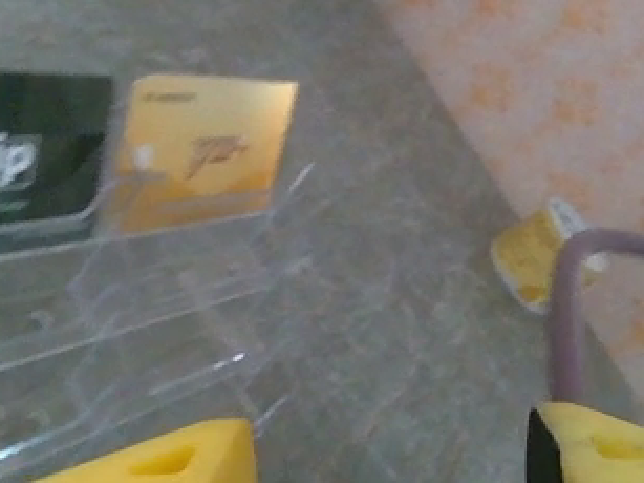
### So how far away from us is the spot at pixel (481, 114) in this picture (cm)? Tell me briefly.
That's 84.1 cm.

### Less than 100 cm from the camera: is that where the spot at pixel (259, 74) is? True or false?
true

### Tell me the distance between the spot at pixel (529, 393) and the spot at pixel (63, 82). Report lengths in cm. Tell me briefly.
The distance is about 42.9 cm.

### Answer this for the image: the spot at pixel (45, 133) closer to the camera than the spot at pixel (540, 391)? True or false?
true

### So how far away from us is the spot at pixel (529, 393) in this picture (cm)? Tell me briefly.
Looks like 57.9 cm.

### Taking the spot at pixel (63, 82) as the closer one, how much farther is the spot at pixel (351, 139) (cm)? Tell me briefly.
Depth difference is 37.1 cm.

